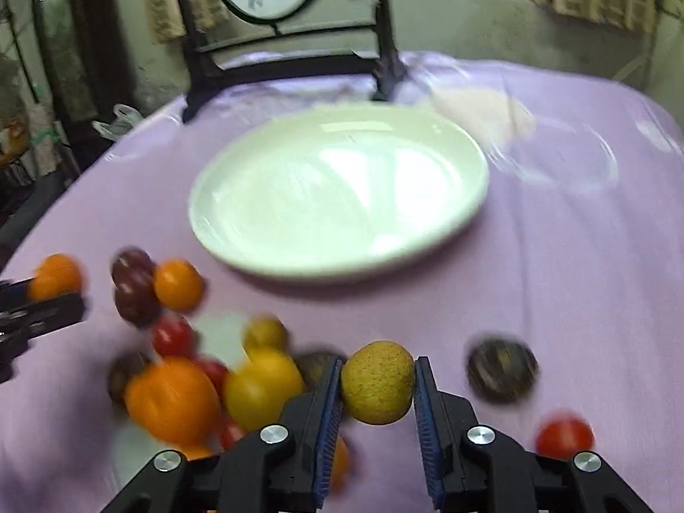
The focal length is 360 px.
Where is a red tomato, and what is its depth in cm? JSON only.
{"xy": [565, 436], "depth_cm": 14.1}
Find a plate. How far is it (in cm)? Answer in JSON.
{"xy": [339, 191], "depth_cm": 30.8}
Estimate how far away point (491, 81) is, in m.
0.436
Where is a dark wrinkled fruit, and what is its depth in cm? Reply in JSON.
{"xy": [502, 368], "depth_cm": 17.5}
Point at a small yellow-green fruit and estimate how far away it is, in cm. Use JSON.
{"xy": [378, 390], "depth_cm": 9.9}
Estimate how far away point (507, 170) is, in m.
0.306
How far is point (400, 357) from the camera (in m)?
0.107
